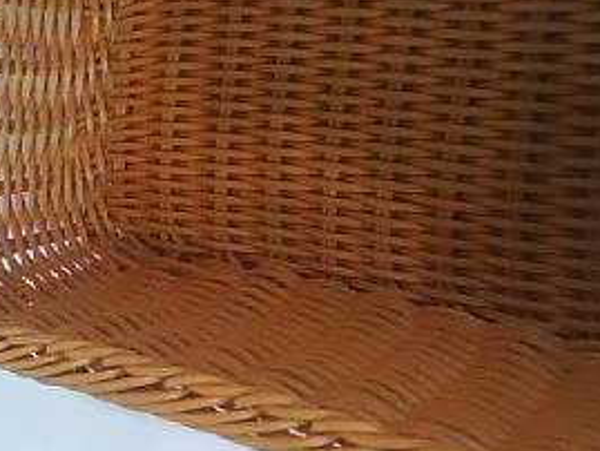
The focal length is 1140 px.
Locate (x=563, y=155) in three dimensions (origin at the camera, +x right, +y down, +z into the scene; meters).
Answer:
(0.070, -0.018, 0.308)

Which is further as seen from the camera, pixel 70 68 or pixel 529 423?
pixel 70 68

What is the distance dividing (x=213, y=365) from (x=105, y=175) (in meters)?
0.141

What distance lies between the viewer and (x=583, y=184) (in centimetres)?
30.5

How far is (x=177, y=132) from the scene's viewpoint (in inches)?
15.31

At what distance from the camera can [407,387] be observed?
0.270m

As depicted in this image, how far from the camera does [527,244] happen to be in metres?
0.312

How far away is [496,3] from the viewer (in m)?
0.321

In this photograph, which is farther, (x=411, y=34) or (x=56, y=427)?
(x=56, y=427)

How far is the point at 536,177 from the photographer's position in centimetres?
31.3

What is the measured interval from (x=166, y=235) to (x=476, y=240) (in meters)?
0.117

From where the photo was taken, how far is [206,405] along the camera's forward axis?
10.44 inches

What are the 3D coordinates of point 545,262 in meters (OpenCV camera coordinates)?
(0.066, 0.010, 0.310)

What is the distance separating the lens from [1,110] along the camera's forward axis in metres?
0.372

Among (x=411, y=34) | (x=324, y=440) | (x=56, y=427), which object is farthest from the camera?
(x=56, y=427)

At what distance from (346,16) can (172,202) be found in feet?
0.291

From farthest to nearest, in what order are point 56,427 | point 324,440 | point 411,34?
1. point 56,427
2. point 411,34
3. point 324,440

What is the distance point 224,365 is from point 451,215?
0.271 ft

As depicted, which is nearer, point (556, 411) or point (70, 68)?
point (556, 411)

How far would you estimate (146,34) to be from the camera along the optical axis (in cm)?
39.8

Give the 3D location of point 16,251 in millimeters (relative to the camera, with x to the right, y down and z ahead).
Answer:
(-95, 9, 378)

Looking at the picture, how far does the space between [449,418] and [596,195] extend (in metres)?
0.083

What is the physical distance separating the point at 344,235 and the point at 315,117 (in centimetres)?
3.9
